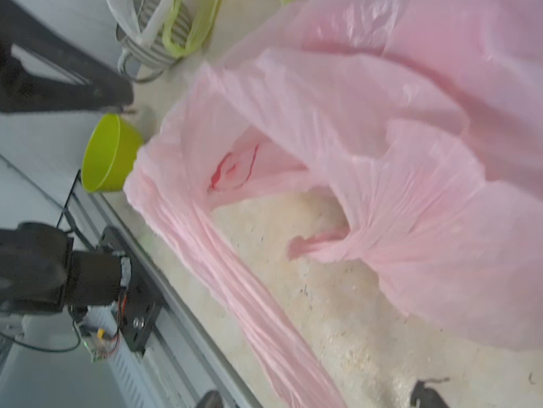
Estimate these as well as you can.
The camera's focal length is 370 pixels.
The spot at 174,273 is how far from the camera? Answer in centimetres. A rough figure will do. about 44 cm
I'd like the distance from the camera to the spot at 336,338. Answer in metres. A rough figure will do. about 0.27 m
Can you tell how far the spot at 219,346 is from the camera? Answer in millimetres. about 366 mm
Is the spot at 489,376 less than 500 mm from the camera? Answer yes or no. yes
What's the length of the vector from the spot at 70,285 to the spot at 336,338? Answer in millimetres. about 321 mm
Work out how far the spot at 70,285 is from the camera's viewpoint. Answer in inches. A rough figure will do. about 18 in
